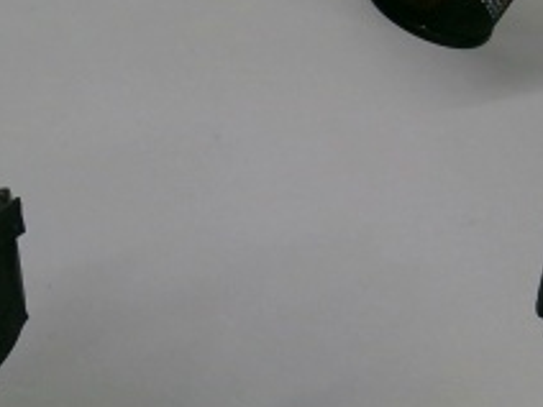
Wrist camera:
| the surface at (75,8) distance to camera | 24.4 centimetres |
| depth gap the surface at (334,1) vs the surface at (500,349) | 12.8 centimetres |
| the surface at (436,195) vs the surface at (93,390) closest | the surface at (93,390) |
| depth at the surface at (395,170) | 24.1 centimetres |
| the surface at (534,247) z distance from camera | 23.8 centimetres |
